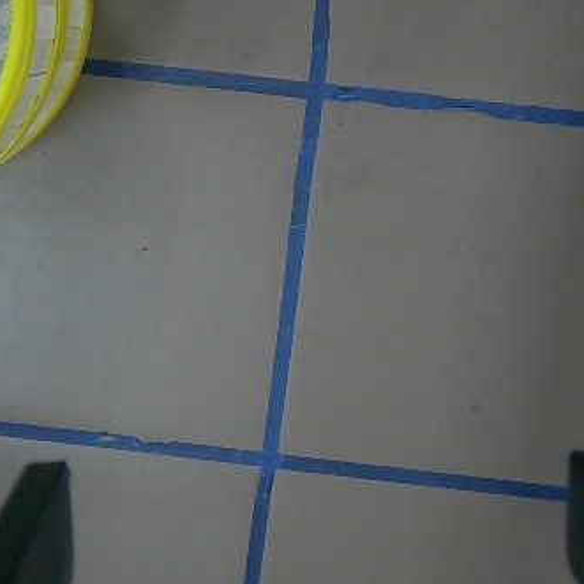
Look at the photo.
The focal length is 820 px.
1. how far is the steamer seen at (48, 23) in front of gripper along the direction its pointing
Estimated 10 in.
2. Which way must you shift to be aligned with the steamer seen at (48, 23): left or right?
Left, as far as I can tell.
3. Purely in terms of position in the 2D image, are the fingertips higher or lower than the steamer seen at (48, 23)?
In the 2D image, the fingertips appear lower than the steamer seen at (48, 23).
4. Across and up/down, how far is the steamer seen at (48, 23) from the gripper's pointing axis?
It's 4 in to the left and 4 in up in the gripper's frame.
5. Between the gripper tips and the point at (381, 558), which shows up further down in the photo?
In the photo, the point at (381, 558) appears further down.
